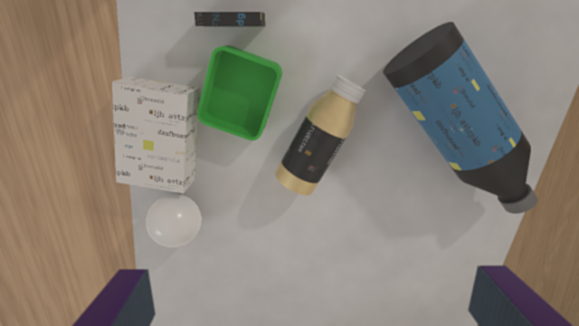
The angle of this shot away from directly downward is 22°.
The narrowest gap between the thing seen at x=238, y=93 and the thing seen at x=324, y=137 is 3.0 cm.
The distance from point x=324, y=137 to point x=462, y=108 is 11.5 cm.
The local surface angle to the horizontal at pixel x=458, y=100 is 4°.
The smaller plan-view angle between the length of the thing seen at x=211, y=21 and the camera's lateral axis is 0°.
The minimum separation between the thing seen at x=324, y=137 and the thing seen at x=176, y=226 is 9.6 cm.
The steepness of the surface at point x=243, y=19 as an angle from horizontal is 0°.
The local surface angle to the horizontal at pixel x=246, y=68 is 0°.
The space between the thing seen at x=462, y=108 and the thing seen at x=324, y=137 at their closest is 2.1 cm.
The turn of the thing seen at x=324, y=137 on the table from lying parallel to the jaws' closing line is 63°.
